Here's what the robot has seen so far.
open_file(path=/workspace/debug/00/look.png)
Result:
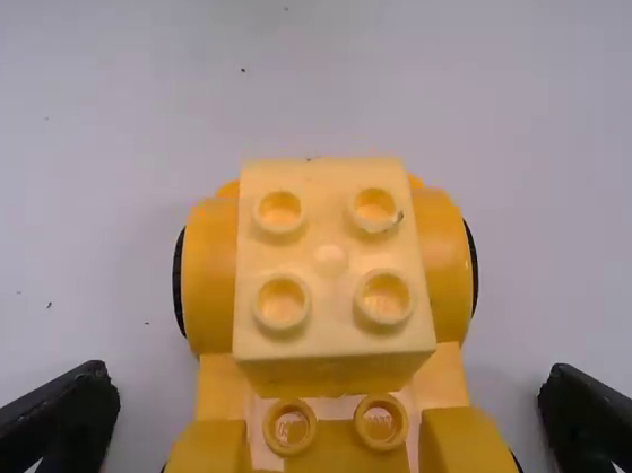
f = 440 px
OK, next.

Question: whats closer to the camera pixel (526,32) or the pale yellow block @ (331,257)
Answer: pale yellow block @ (331,257)

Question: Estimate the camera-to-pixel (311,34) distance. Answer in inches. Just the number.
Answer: 6.2

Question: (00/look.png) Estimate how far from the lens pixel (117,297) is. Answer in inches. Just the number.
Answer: 4.4

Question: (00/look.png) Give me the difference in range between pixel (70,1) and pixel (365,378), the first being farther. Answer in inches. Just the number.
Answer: 3.5

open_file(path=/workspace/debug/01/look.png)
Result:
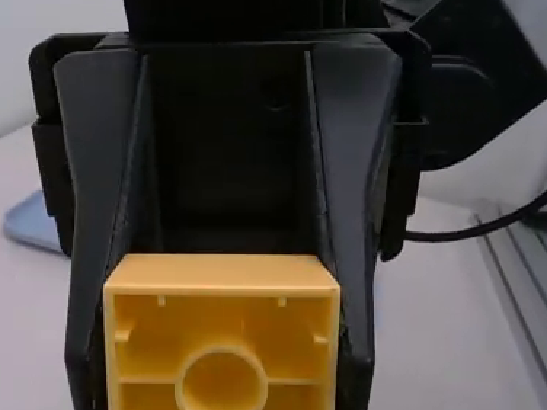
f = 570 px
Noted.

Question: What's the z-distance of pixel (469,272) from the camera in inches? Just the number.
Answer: 28.7

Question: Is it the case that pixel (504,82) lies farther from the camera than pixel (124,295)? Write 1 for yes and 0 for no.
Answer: 1

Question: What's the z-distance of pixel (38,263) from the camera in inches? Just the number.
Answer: 20.4

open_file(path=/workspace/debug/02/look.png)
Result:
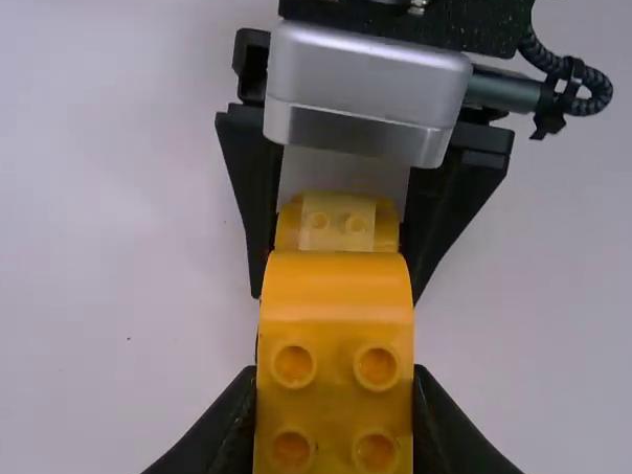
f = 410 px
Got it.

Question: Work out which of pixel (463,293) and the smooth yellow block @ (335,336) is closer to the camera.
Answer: smooth yellow block @ (335,336)

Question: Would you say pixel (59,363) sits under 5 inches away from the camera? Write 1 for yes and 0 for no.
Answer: 0

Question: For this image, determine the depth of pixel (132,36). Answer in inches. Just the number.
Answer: 10.5

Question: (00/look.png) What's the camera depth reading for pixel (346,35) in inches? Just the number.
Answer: 6.2

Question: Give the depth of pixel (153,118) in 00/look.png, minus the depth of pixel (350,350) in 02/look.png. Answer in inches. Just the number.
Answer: 2.1

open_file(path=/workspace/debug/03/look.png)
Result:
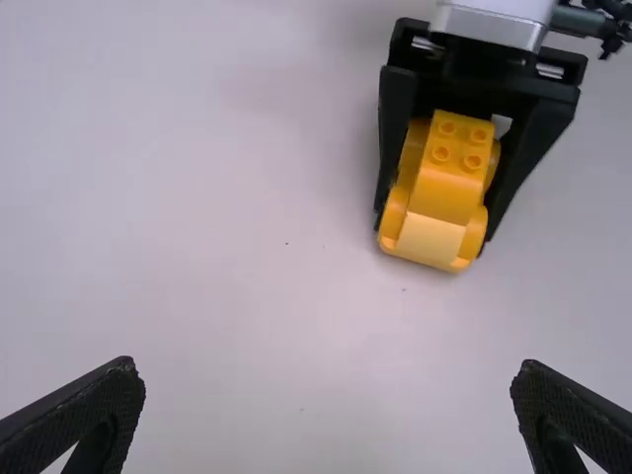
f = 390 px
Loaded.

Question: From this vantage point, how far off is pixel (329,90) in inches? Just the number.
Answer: 11.3

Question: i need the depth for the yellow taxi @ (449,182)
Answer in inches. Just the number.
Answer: 7.6

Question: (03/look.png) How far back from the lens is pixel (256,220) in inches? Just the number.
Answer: 9.7

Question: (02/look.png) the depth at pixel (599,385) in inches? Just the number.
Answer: 7.3

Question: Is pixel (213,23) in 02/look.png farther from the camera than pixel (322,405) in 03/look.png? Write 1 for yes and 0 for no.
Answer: 1

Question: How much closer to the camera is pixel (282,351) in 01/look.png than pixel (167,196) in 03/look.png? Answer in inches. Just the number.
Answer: 6.8

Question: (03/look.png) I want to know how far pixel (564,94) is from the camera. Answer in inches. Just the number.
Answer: 7.4

